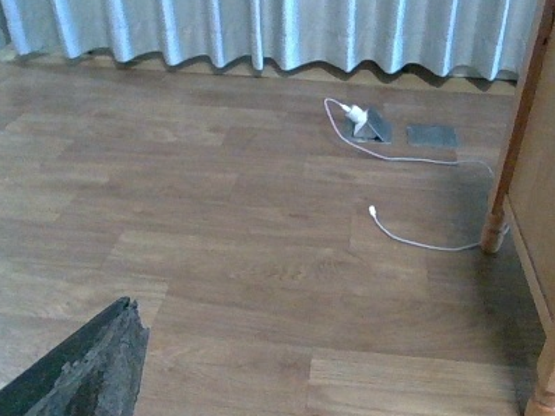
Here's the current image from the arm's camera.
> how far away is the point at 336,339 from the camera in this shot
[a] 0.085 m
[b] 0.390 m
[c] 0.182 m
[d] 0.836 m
[d] 0.836 m
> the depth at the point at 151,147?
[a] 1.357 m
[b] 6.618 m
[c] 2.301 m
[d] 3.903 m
[a] 1.357 m
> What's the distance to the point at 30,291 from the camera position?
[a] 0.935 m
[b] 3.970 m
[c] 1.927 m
[a] 0.935 m
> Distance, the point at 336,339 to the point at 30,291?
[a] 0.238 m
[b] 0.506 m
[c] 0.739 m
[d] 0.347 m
[b] 0.506 m
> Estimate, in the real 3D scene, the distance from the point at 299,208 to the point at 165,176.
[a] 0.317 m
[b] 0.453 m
[a] 0.317 m
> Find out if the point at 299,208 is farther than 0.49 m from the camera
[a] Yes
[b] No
[a] Yes
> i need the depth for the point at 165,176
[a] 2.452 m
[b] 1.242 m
[b] 1.242 m
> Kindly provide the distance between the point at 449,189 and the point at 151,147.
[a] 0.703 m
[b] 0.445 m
[a] 0.703 m
